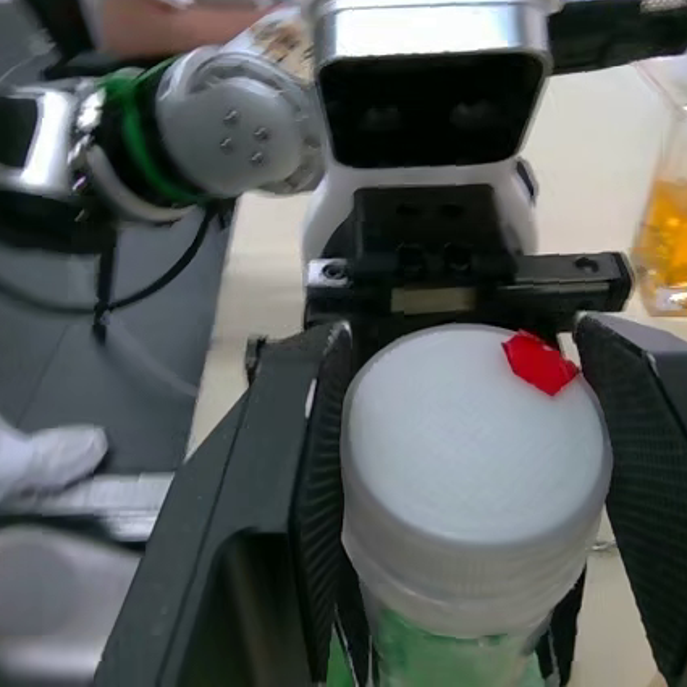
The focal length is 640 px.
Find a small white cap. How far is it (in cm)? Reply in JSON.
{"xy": [477, 472], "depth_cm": 8.0}
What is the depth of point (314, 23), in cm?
10.6
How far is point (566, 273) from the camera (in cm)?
13.6
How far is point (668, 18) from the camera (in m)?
0.133
